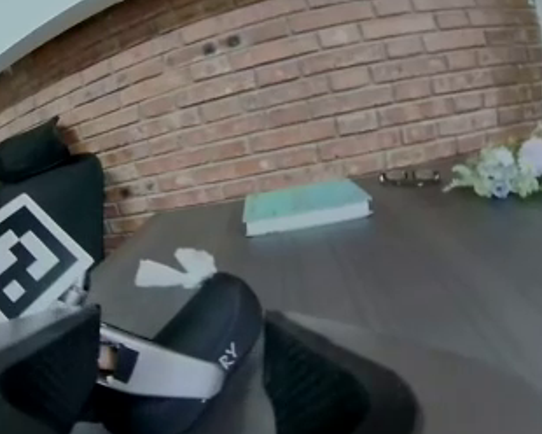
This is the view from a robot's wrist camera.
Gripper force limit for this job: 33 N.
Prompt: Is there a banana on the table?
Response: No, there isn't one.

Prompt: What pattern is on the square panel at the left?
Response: It has a blocky black-and-white pattern, like a fiducial marker.

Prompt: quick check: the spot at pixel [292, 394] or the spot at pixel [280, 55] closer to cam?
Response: The spot at pixel [292, 394].

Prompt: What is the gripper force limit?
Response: The gripper force limit is 33 N.

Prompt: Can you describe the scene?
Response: A dark grey-brown tabletop stands in front of a brick wall, with a teal-topped book-like object, a crumpled white piece and pale flowers on it. Black gripper fingers and a dark object with a pale band are in the foreground. A black-and-white marker panel and a dark chair-like shape are on the left.

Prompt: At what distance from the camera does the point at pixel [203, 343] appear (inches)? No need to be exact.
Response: 7 inches.

